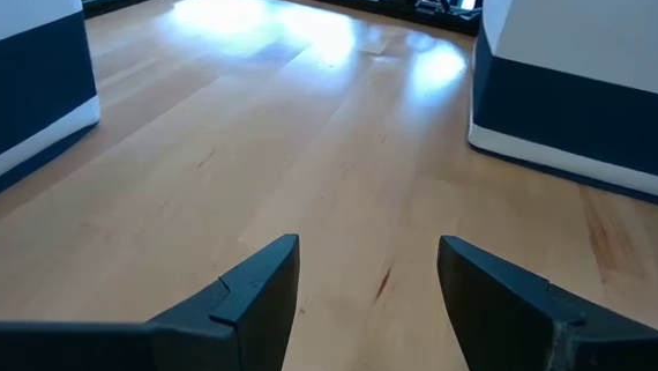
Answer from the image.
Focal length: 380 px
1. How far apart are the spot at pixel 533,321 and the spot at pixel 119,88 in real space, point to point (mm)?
Around 417 mm
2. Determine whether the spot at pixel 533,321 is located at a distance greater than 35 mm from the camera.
Yes
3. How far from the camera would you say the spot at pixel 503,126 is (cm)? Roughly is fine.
Around 32 cm
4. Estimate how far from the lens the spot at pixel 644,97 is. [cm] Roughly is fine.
Around 27 cm
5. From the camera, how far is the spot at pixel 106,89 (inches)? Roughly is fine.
Around 15 in
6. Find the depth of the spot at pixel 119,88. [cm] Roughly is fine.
Around 37 cm
